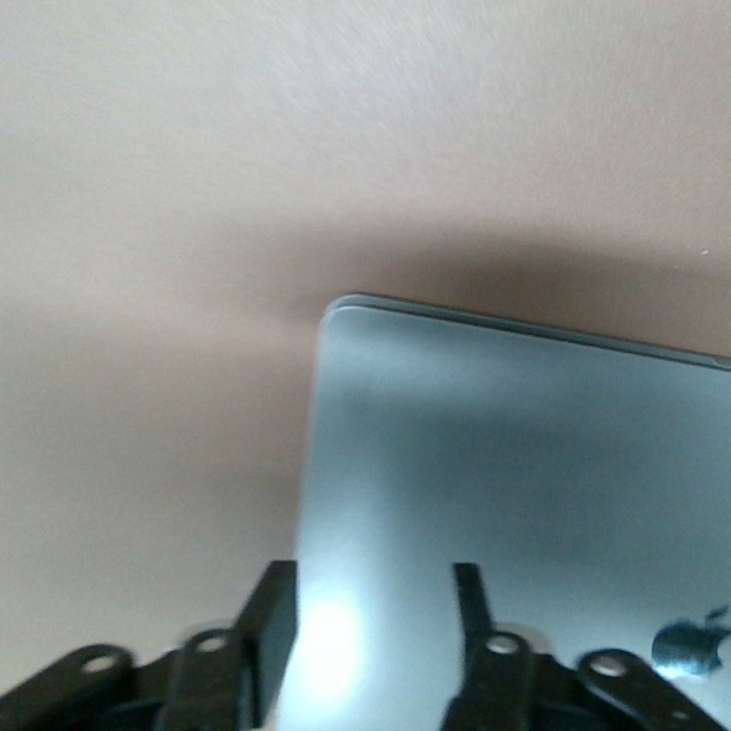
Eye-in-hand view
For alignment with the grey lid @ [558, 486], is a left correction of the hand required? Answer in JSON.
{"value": false}

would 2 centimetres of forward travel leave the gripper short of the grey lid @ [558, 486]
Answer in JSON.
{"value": true}

